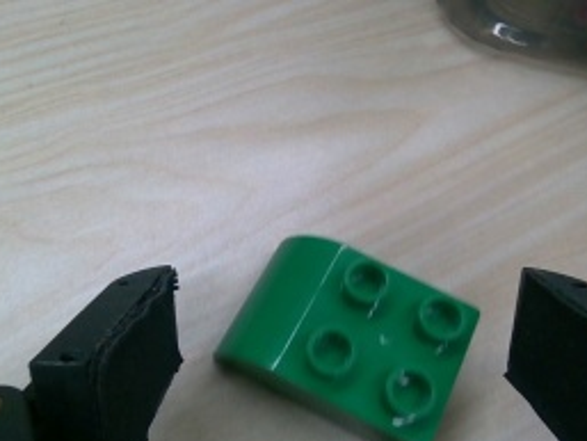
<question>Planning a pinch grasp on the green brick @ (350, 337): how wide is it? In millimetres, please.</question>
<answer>About 33 millimetres across.</answer>
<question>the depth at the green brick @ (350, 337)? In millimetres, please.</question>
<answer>Looks like 102 millimetres.</answer>
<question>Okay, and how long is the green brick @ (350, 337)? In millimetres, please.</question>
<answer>Around 47 millimetres, longest side.</answer>
